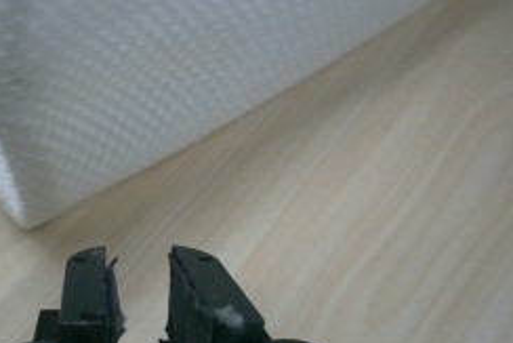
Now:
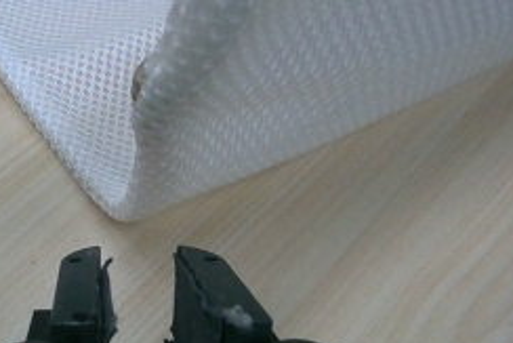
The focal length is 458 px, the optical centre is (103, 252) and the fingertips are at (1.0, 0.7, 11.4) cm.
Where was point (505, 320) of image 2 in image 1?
[412, 298]
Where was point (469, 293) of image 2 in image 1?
[378, 274]
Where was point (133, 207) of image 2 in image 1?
[28, 211]
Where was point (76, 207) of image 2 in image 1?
out of view
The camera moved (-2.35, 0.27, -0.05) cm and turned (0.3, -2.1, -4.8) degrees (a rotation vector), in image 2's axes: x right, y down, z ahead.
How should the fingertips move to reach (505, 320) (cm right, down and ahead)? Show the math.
In image 1: (412, 298)
Lens distortion: small
Without the rotation = (412, 298) rotated by (-0.3, 2.1, 4.8) degrees = (432, 329)
Shift in x = 432 - 505 = -73 px
Pixels from centre = 432 - 103 = 329 px
Depth = (focal length * move right - pixels from centre * move ahead) / shift = (458 * (-2.35) - 329 * (-0.05)) / (-73) = (-1076.3 - (-16.45)) / (-73) = -1059.85 / (-73) = 14.5 cm
Right of the camera ≈ 12.9 cm
Down from the camera ≈ 2.2 cm
Offset = (right, down, depth) - fingertips = (12.9, 2.2, 14.5) - (1.0, 0.7, 11.4) = (11.9, 1.5, 3.1) cm
Would closing now pinch that exact spot? no
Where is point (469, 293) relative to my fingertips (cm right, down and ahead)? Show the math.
In image 1: (378, 274)
Lens distortion: small
Without the rotation = (378, 274) rotated by (-0.3, 2.1, 4.8) degrees = (398, 301)
Shift in x = 398 - 469 = -71 px
Pixels from centre = 398 - 103 = 295 px
Depth = (focal length * move right - pixels from centre * move ahead) / shift = (458 * (-2.35) - 295 * (-0.05)) / (-71) = (-1076.3 - (-14.75)) / (-71) = -1061.55 / (-71) = 15.0 cm
Right of the camera = (x - centre x) * depth / focal length = (469 - 103) * 15.0 / 458 = 12.0 cm
Down from the camera = (y - centre y) * depth / focal length = (293 - 252) * 15.0 / 458 = 1.3 cm
Offset = (right, down, depth) - fingertips = (12.0, 1.3, 15.0) - (1.0, 0.7, 11.4) = (11.0, 0.6, 3.6) cm
Would closing now pinch that exact spot? no
